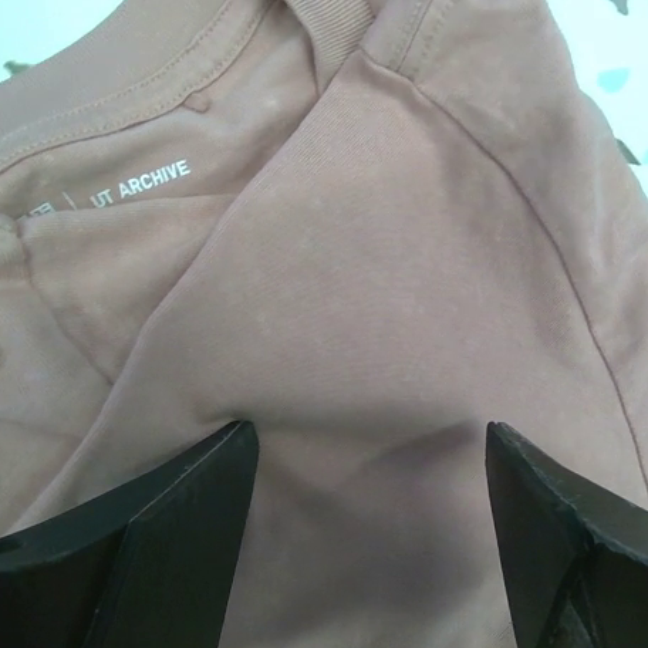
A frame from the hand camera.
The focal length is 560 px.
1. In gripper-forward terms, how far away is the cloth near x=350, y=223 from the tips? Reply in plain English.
Around 4 cm to go.
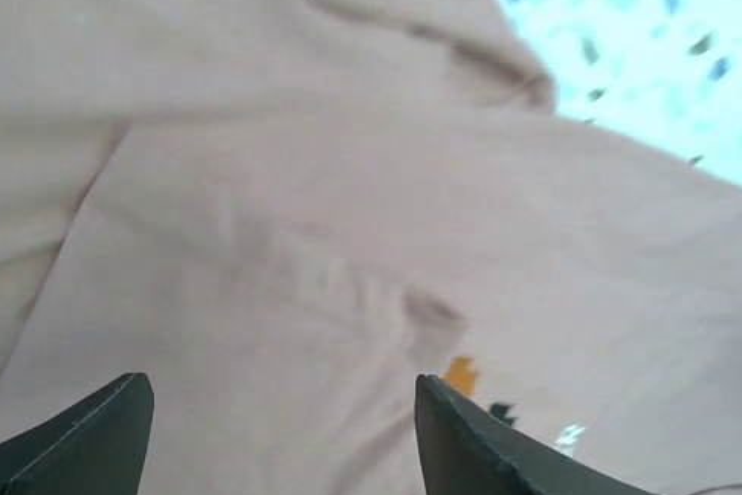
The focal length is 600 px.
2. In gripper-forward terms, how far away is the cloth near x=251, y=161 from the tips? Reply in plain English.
Around 11 cm to go.
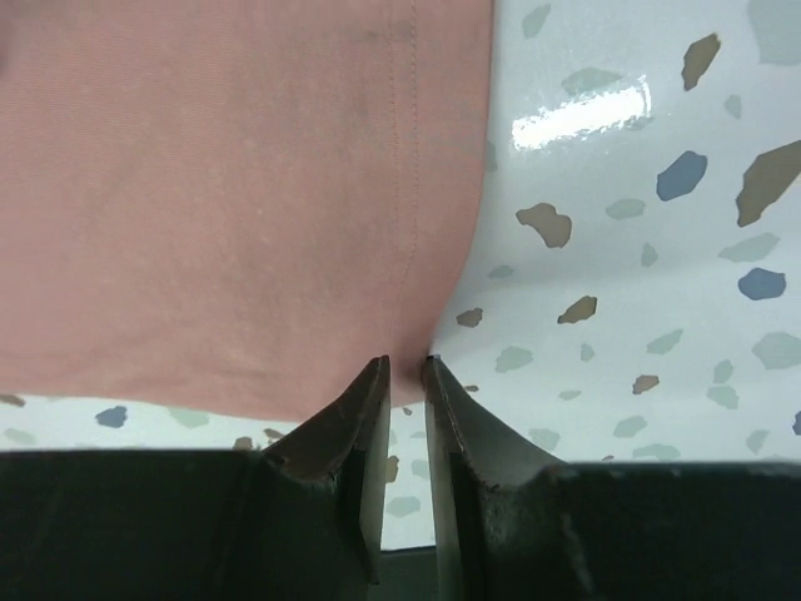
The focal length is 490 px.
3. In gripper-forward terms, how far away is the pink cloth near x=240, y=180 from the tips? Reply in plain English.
Around 5 cm to go.
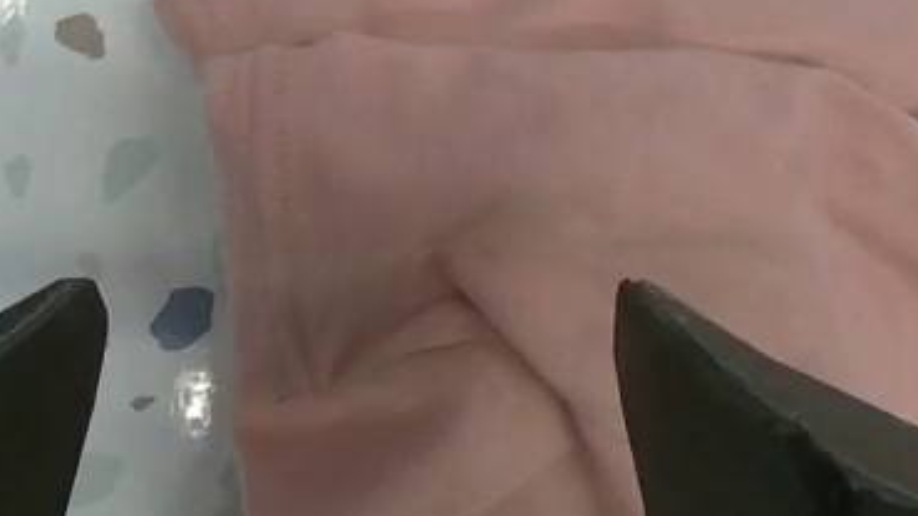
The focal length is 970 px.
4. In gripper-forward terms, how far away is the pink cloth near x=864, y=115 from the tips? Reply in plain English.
Around 8 cm to go.
